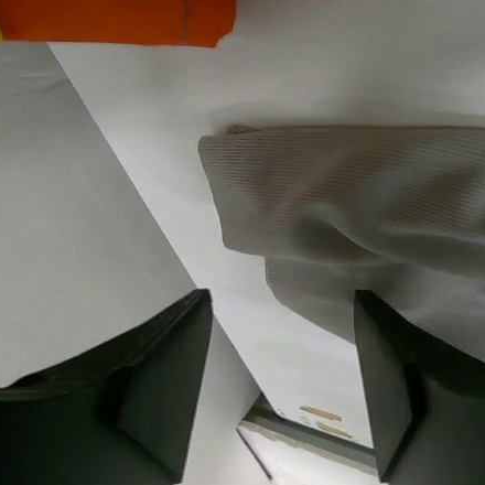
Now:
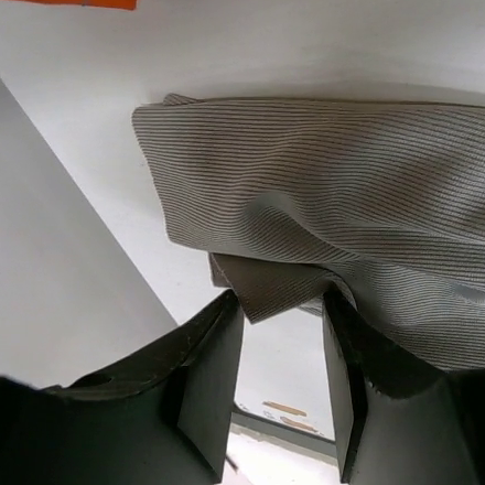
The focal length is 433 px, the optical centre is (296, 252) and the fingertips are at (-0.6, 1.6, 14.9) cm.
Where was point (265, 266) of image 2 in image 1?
[308, 268]
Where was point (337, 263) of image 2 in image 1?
[373, 264]
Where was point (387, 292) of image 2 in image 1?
[417, 292]
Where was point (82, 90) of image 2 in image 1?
[156, 119]
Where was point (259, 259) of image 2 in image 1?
[304, 262]
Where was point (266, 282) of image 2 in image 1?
[309, 283]
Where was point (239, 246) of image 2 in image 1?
[287, 251]
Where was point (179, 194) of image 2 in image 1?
[234, 208]
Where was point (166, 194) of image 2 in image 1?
[223, 208]
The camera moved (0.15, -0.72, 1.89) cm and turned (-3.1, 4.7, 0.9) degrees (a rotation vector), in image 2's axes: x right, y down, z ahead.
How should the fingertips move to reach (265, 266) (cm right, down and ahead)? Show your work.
Match in image 1: (308, 268)
Lens distortion: small
Without the rotation = (308, 268) rotated by (3.1, -4.7, -0.9) degrees = (273, 245)
Shift in y = 245 − 266 = -21 px
Pixels from centre = 245 − 252 = -7 px
Depth = (focal length × move down − pixels from centre × move ahead) / shift = (433 × (-0.72) − (-7) × 1.89) / (-21) = (-311.76 − (-13.23)) / (-21) = -298.53 / (-21) = 14.2 cm
Right of the camera = (x − centre x) × depth / focal length = (265 − 296) × 14.2 / 433 = -1.0 cm
Down from the camera = (y − centre y) × depth / focal length = (266 − 252) × 14.2 / 433 = 0.5 cm
From the fingertips = (right, down, depth) − fingertips = (-1.0, 0.5, 14.2) − (-0.6, 1.6, 14.9) = (-0.4, -1.1, -0.7) cm
Is that point where the fingertips would close? maybe
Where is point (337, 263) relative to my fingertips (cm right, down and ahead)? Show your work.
Match in image 1: (373, 264)
Lens distortion: small
Without the rotation = (373, 264) rotated by (3.1, -4.7, -0.9) degrees = (337, 240)
Shift in y = 240 − 263 = -23 px
Pixels from centre = 240 − 252 = -12 px
Depth = (focal length × move down − pixels from centre × move ahead) / shift = (433 × (-0.72) − (-12) × 1.89) / (-23) = (-311.76 − (-22.68)) / (-23) = -289.08 / (-23) = 12.6 cm
Right of the camera = (x − centre x) × depth / focal length = (337 − 296) × 12.6 / 433 = 1.2 cm
Down from the camera = (y − centre y) × depth / focal length = (263 − 252) × 12.6 / 433 = 0.3 cm
From the fingertips = (right, down, depth) − fingertips = (1.2, 0.3, 12.6) − (-0.6, 1.6, 14.9) = (1.8, -1.3, -2.3) cm
Is that point where the fingertips would close? no
